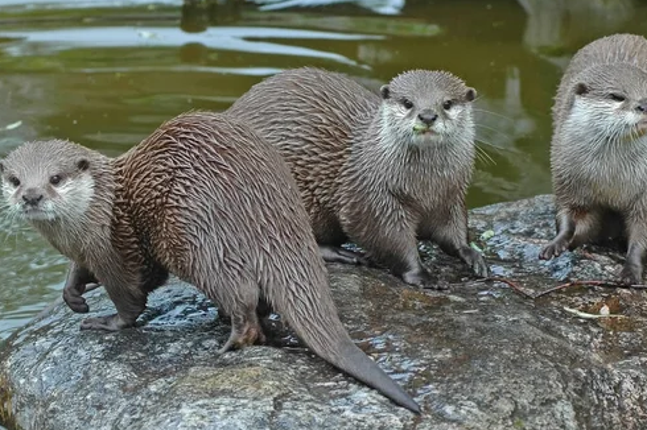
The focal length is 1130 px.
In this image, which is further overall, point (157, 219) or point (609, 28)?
point (609, 28)

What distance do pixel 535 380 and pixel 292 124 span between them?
1455mm

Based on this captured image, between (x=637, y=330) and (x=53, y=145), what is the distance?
1.86 meters

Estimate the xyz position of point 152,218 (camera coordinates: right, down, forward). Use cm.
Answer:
(-51, 1, 335)

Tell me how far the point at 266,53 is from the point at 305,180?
346 centimetres

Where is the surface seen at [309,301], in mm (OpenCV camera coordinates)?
(-39, 240, 3151)

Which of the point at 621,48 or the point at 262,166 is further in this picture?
the point at 621,48

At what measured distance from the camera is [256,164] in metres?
3.30

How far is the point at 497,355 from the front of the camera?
3.15 metres

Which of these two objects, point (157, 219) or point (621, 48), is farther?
point (621, 48)

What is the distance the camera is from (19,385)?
3.39 meters

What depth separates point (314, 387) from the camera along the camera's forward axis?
2.96 m

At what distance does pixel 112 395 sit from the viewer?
3.10 metres

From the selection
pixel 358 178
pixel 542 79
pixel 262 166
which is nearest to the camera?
pixel 262 166

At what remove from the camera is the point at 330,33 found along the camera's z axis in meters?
7.89

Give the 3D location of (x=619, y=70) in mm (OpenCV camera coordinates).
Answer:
(982, -479, 3765)

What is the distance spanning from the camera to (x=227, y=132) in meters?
3.32

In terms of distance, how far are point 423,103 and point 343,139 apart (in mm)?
500

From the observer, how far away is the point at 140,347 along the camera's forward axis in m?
3.32

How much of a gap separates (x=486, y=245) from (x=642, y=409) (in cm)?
102

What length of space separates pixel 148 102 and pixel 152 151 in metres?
3.20

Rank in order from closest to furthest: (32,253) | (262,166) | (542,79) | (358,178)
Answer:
(262,166), (358,178), (32,253), (542,79)

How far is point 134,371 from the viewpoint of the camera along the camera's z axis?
125 inches
